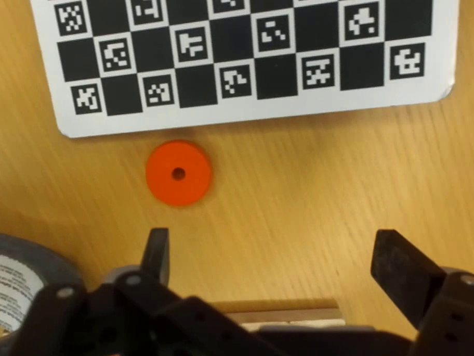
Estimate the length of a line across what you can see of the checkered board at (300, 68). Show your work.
Actual size ≈ 20.2 cm
Edges: (45, 68), (454, 68)
Apparent size = 454 - 45 = 409 px
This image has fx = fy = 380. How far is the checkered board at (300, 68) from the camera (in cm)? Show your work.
Depth = focal length * actual size / apparent size = 380 * 20.2 / 409 = 18.8 cm
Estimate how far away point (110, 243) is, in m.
0.24
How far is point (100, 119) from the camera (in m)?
0.21
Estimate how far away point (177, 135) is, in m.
0.21
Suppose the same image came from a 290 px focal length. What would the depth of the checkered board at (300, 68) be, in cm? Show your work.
Depth = focal length * actual size / apparent size = 290 * 20.2 / 409 = 14.3 cm
